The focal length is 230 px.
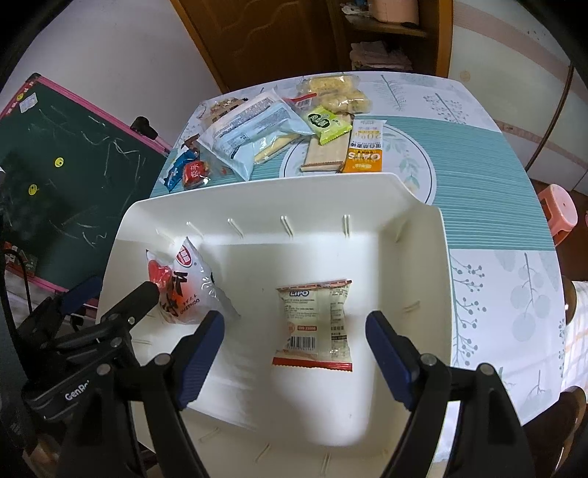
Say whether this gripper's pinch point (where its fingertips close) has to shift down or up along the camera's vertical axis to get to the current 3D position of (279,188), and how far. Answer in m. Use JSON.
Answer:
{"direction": "up", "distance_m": 0.089}

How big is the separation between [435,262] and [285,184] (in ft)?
0.411

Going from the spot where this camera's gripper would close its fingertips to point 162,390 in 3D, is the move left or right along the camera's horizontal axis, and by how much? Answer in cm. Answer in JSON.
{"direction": "left", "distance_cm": 4.3}

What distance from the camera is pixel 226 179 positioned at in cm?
30.8

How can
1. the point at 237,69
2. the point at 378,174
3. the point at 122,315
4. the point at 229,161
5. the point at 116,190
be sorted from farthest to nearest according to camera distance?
the point at 237,69 → the point at 116,190 → the point at 229,161 → the point at 378,174 → the point at 122,315

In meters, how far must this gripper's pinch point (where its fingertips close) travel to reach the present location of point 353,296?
0.094

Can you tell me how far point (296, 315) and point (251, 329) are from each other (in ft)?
0.188

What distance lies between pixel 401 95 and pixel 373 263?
337 millimetres

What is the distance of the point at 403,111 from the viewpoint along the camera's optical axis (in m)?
0.287

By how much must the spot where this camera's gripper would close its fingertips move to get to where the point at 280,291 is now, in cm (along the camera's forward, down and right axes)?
(7.8, -0.1, -1.4)

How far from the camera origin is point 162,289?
0.194 m

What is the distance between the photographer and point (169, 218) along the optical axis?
0.774ft

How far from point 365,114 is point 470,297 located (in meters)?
0.303

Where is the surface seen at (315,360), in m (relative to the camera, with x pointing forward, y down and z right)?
(0.176, 0.092, 0.018)

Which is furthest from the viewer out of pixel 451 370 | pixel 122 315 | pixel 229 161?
pixel 229 161

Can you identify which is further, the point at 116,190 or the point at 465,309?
the point at 116,190

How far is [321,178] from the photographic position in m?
0.161

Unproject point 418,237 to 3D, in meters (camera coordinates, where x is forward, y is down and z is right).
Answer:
(0.162, -0.013, 0.101)

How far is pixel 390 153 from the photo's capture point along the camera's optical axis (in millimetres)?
259

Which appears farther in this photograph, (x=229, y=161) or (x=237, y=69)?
(x=237, y=69)

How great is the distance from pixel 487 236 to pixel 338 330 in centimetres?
20.4

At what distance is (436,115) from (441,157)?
0.367 ft

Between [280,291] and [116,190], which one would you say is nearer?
[280,291]

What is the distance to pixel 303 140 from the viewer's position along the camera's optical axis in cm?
30.2

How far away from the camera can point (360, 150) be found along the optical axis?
247 mm

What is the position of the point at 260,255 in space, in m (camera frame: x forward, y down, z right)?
(0.244, 0.003, -0.037)

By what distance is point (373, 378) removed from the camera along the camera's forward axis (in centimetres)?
17.2
